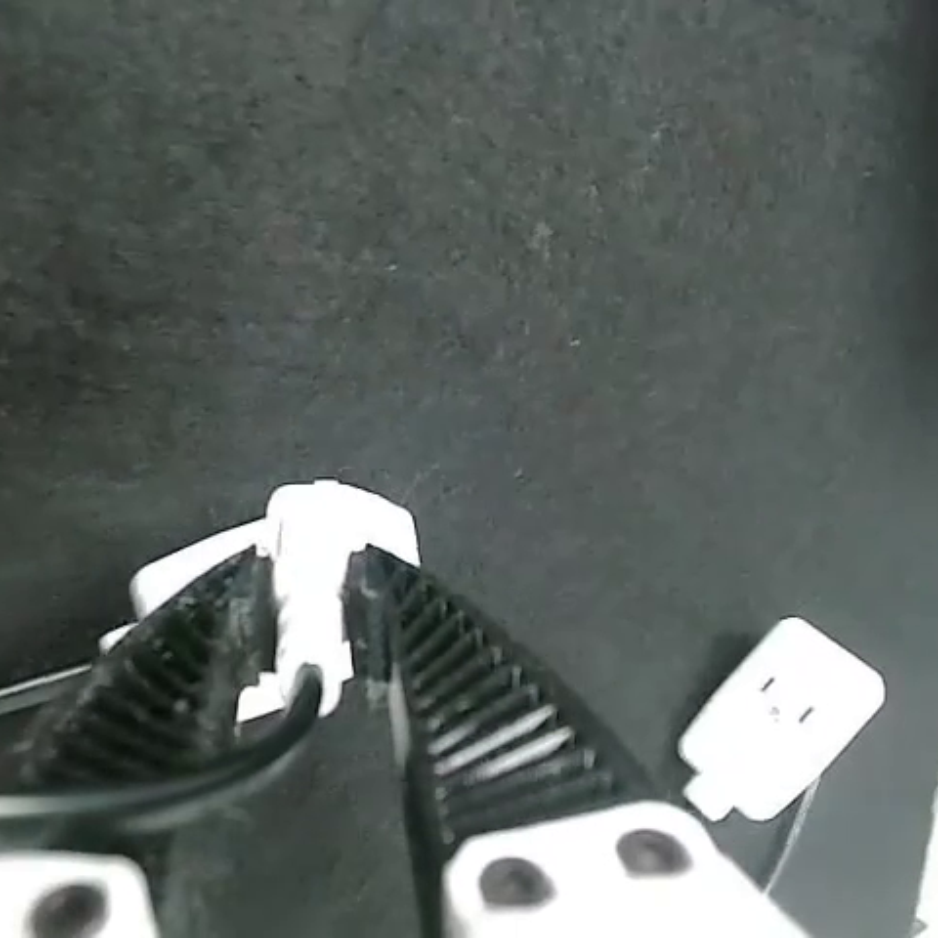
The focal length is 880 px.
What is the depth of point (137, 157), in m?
0.149
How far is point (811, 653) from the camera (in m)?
0.238
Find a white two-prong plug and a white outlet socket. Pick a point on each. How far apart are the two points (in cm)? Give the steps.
White two-prong plug: pixel (333, 520), depth: about 13.6 cm
White outlet socket: pixel (780, 718), depth: about 23.4 cm
Offset in the image plane: about 12.7 cm
Depth offset = 23.4 - 13.6 = 9.8 cm
Distance = sqrt(offset in the image plane^2 + depth offset^2) = sqrt(12.7^2 + 9.8^2) = 16.0 cm
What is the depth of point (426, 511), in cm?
18.9
